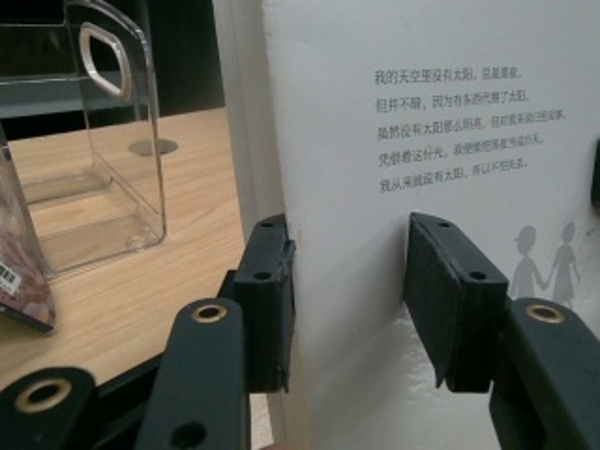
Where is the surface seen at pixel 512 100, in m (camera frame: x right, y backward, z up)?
(0.054, -0.101, 0.032)

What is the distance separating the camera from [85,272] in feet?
0.88

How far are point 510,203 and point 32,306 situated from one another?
0.23 meters

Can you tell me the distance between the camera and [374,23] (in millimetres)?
82

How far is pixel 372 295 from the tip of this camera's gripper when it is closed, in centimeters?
2.1

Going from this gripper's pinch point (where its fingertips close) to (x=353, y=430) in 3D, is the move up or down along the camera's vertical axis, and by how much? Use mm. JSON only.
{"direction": "down", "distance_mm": 41}

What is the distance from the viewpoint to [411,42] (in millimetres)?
86

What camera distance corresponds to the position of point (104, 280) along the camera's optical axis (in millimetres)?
264

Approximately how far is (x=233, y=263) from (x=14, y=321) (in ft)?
0.43

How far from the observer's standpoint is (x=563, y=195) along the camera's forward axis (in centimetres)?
12.7

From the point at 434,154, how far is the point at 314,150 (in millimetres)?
31

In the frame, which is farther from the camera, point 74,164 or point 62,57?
point 74,164

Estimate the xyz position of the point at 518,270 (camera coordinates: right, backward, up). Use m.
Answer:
(0.072, -0.131, -0.015)

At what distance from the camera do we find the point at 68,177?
1.212 ft

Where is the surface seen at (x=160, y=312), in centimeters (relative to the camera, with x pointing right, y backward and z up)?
(-8.3, -24.5, -5.2)

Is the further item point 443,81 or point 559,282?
point 559,282

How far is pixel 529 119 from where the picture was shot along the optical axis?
106 millimetres

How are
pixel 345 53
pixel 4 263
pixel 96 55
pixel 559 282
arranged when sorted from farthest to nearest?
1. pixel 96 55
2. pixel 4 263
3. pixel 559 282
4. pixel 345 53

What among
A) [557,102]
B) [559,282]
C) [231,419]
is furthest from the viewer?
[559,282]

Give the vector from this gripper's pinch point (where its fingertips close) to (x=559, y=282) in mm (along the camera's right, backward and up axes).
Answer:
(80, -29, -13)

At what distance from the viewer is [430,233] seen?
0.08 m

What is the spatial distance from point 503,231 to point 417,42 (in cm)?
6.2

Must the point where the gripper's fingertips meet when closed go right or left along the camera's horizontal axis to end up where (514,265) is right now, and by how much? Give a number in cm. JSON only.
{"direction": "right", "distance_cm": 5.5}

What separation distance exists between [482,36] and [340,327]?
0.08 m

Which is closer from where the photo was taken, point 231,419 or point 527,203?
point 231,419

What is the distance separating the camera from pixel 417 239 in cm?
8.7

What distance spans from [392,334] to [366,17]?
0.232 feet
